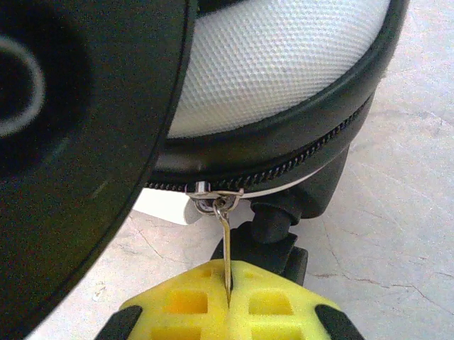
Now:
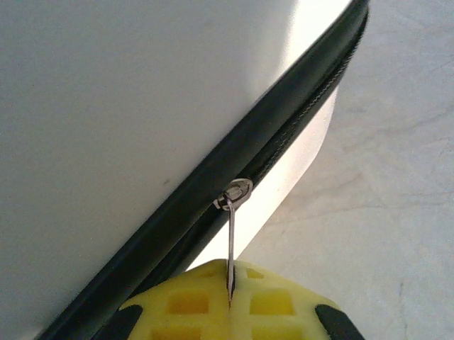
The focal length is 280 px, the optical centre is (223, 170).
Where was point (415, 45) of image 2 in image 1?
out of view
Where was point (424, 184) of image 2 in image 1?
out of view
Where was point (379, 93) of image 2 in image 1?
out of view
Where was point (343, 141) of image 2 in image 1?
out of view
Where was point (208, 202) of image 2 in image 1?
moved
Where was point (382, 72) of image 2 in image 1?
out of view
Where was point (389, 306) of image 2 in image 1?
out of view
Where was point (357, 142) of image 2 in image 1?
out of view
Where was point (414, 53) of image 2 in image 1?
out of view
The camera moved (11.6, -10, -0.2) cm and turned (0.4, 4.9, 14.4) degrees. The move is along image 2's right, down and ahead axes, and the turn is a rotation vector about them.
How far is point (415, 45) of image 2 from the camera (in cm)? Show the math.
In image 1: out of view, so can't triangulate
Depth ~ 21.3 cm
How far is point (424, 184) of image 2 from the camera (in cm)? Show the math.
In image 1: out of view, so can't triangulate
Depth ~ 17.3 cm
